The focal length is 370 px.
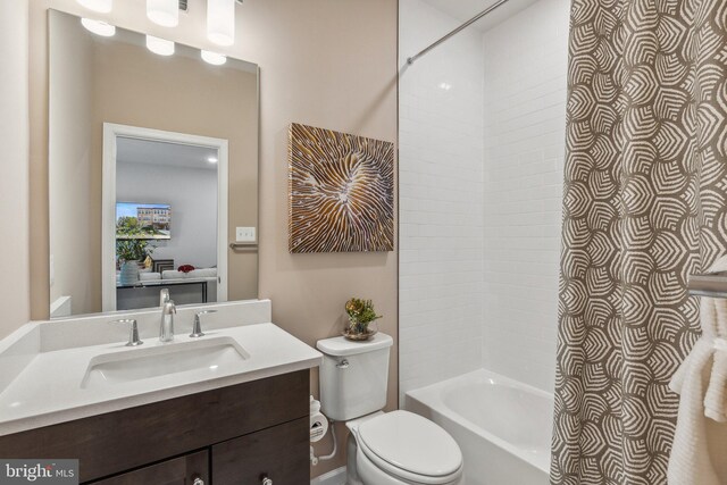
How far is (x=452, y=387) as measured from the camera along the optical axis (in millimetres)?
2334

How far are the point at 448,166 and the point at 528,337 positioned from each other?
1.21 meters

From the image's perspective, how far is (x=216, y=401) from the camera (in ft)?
3.57

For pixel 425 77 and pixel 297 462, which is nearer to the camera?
pixel 297 462

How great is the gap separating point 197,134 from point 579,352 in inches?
62.7

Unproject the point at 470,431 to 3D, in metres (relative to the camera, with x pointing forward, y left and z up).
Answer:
(1.82, -0.53, -0.93)

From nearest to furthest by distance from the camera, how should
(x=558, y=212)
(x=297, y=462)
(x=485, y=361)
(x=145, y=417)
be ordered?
(x=145, y=417), (x=297, y=462), (x=558, y=212), (x=485, y=361)

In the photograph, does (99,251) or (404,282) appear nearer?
(99,251)

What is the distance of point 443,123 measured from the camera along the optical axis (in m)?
2.41

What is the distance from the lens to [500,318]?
2510 millimetres

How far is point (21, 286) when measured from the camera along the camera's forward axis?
47.1 inches

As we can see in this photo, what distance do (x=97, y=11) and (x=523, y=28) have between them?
90.8 inches

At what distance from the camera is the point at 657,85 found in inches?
23.1

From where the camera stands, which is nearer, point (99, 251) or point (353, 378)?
point (99, 251)

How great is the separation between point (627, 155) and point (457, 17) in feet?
7.65

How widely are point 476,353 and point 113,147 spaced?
2.41 meters

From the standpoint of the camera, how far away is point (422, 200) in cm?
230

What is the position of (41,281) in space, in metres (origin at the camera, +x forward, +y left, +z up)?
(1.30, 1.14, -0.14)

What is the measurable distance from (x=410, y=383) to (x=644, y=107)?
199cm

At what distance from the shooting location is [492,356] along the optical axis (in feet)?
8.39

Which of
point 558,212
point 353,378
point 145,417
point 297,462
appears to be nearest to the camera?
point 145,417

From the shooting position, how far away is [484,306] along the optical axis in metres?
2.61

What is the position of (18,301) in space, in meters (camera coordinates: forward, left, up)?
(1.17, 1.10, -0.19)
